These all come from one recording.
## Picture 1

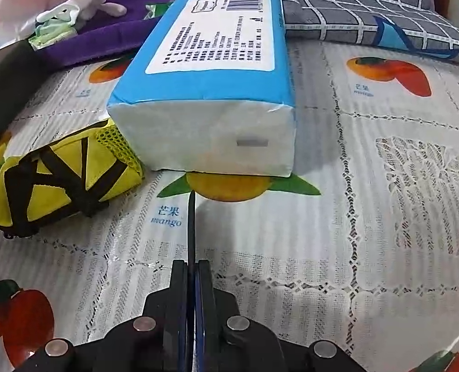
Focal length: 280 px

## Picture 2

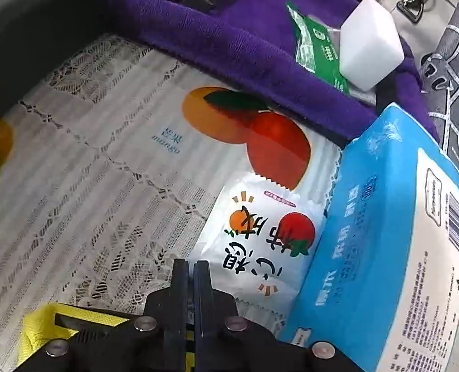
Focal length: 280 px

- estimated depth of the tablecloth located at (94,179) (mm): 126
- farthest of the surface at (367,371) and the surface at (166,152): surface at (166,152)
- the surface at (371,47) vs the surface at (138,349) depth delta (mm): 102
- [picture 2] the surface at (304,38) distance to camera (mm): 194
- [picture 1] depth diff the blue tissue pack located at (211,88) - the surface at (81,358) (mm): 58
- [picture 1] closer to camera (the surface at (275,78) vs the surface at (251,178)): surface at (275,78)
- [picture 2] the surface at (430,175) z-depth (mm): 119
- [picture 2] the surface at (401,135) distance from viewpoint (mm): 123
